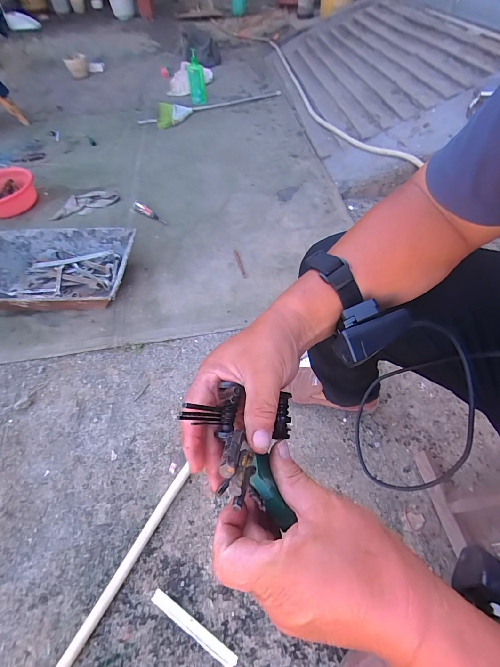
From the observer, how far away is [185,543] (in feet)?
2.046

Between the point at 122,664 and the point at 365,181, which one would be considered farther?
the point at 365,181

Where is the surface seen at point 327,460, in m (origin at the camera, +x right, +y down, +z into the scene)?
(0.173, 0.283, 0.705)

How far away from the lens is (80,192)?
1.255 m

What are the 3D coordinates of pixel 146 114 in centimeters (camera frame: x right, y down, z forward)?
(-54.2, -114.4, 164.9)

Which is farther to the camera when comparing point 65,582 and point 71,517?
point 71,517

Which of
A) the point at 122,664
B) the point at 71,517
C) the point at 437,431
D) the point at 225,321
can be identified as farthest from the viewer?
the point at 225,321

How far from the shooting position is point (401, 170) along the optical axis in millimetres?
1233

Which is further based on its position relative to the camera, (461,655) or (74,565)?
(74,565)

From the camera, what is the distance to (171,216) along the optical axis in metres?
1.165

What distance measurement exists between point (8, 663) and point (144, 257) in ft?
3.102

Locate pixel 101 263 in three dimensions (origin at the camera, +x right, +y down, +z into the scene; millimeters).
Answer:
(-470, -224, 1003)

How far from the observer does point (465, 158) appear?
0.260 metres

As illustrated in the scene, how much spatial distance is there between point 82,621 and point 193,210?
3.855 feet

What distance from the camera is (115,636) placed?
54.2cm

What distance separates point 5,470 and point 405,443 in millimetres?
894

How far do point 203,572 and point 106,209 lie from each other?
3.824ft

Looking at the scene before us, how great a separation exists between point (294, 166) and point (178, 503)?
135.8 centimetres

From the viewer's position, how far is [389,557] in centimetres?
18.8

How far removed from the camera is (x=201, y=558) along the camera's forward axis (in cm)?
61.1

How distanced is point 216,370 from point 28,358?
81.7 centimetres

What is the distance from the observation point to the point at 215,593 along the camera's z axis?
22.82 inches

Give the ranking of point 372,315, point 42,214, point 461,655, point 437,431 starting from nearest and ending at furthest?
point 461,655 → point 372,315 → point 437,431 → point 42,214
